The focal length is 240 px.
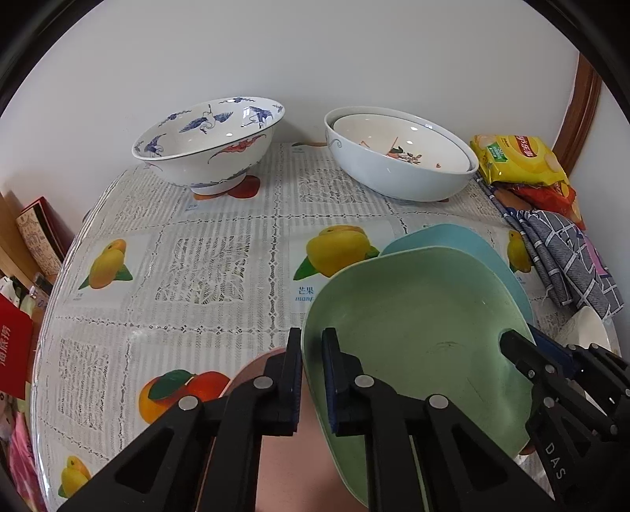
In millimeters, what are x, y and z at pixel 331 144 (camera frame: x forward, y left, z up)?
(234, -22, 140)

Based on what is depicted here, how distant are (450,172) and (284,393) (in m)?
0.225

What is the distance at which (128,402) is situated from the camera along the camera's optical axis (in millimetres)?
126

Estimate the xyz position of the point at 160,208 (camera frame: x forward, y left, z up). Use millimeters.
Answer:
(242, 181, 78)

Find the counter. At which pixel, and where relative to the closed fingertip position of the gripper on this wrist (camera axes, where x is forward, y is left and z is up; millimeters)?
(221, 252), offset (76, 80, 54)

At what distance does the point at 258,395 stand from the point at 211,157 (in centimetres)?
19.4

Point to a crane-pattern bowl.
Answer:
(205,146)

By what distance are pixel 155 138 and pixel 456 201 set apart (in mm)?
401

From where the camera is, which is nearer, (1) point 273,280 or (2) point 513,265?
(1) point 273,280

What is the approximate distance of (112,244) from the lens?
21.0 centimetres

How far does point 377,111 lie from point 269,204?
8.94 inches

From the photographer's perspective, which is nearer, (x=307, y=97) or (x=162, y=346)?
(x=162, y=346)

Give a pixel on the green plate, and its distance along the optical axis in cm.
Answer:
[417, 339], 13.5 cm

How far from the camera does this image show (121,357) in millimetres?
145

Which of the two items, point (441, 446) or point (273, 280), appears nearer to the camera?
point (441, 446)

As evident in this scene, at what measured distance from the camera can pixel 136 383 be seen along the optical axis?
0.135m

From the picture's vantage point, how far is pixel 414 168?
18.7 centimetres

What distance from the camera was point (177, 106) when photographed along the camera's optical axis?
0.856 ft

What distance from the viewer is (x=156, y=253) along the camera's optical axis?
8.04 inches

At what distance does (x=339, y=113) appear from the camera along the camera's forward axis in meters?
0.272
